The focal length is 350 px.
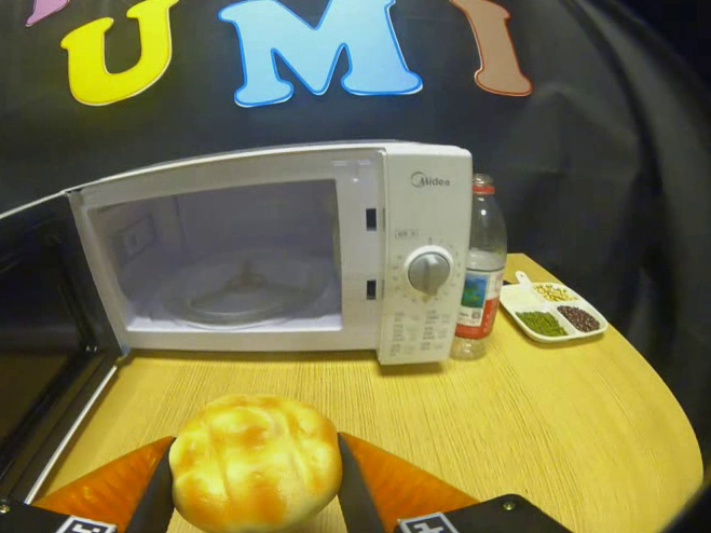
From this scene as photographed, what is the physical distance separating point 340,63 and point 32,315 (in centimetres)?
64.6

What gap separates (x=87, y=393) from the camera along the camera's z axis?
252 millimetres

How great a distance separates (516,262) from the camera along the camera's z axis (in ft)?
2.113

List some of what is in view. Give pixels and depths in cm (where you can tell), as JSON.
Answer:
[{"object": "divided dish", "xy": [550, 311], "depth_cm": 45.0}, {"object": "boxy white microwave", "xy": [313, 247]}, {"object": "clear plastic bottle", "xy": [483, 267]}, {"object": "wood-grain table", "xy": [529, 419], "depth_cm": 27.7}]

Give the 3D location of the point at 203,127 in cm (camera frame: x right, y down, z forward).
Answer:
(-26.8, -31.5, 58.6)

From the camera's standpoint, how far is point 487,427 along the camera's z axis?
0.892 ft

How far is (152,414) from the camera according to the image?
26.5cm

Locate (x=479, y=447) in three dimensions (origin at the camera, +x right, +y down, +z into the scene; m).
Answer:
(0.117, 0.165, 0.250)

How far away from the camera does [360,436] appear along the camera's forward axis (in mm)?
265

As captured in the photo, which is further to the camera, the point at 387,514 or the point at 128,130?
the point at 128,130

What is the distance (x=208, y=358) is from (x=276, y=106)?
1.684ft

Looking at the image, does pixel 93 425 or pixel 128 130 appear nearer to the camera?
pixel 93 425

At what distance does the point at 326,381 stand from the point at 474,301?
0.176m

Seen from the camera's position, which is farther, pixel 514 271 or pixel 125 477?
pixel 514 271

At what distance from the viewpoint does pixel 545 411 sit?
0.934 feet

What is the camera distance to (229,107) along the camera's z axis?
0.575 meters

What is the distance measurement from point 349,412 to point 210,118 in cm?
61.5

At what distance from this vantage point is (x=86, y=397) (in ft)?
0.808
